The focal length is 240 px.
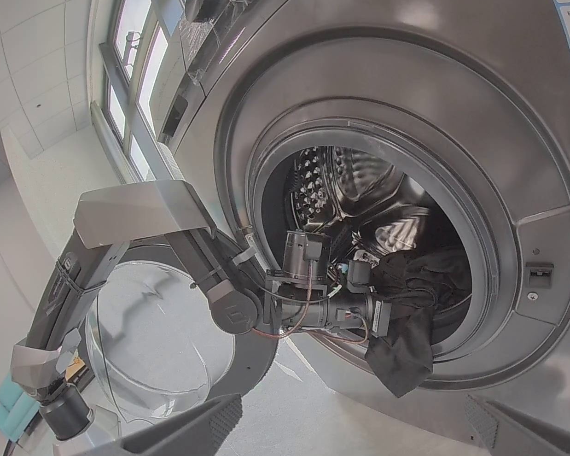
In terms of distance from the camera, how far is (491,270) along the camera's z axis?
13.8 cm

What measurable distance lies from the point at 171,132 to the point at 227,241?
0.660 ft

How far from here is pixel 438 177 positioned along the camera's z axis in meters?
0.144

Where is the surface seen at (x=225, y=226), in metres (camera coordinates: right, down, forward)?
(-0.103, -0.004, 0.430)

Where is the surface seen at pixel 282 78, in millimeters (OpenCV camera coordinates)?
(-8, -127, 197)

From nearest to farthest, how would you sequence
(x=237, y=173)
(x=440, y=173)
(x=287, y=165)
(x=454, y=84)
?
(x=454, y=84)
(x=440, y=173)
(x=287, y=165)
(x=237, y=173)

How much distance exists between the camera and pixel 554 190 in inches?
3.37

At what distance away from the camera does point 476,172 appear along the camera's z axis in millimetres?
124

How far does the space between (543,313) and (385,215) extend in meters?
0.434

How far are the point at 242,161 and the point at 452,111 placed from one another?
23.8 centimetres

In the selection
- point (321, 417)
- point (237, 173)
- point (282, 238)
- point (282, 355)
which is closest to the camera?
point (237, 173)

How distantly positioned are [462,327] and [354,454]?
1.548 ft

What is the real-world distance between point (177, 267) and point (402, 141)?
1.186 ft

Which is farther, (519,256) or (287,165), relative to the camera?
(287,165)

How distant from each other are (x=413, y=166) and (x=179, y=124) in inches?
13.26

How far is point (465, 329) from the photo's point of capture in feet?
0.578

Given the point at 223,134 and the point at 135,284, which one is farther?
the point at 135,284

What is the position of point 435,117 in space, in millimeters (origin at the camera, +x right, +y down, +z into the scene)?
(89, -75, 129)

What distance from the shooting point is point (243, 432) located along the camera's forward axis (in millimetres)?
606

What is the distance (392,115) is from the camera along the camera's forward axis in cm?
15.0

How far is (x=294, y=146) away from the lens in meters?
0.227

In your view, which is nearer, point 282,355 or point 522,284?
point 522,284

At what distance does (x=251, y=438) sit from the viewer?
570 mm
